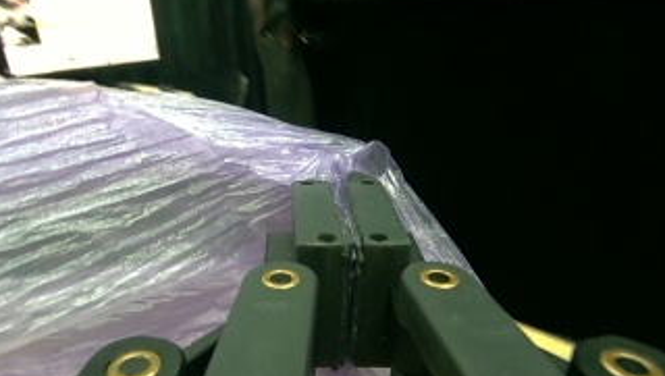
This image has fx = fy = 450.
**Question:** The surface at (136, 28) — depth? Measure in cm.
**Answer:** Approximately 197.1 centimeters.

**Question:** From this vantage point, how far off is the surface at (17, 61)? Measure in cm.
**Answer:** Approximately 160.4 centimeters.

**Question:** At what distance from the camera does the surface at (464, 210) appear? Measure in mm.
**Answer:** Approximately 1350 millimeters.

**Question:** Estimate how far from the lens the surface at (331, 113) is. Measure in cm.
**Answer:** Approximately 158.9 centimeters.

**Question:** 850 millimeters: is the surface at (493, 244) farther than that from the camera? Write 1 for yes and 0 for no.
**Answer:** 1

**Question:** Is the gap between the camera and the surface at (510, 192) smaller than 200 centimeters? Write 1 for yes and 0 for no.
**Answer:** 1

